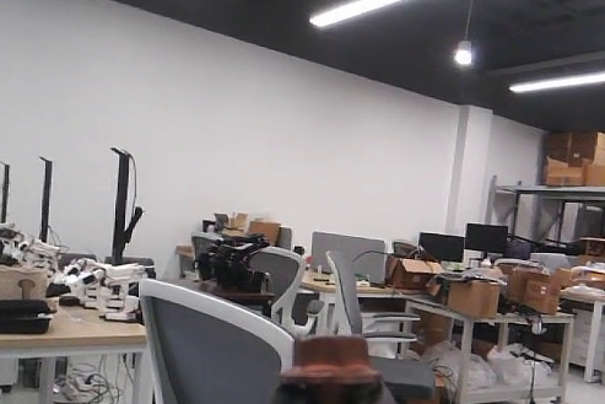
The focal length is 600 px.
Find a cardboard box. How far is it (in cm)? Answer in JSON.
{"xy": [411, 275], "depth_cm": 363.7}
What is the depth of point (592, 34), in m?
5.265
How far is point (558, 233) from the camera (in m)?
6.624
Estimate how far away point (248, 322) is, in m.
1.013
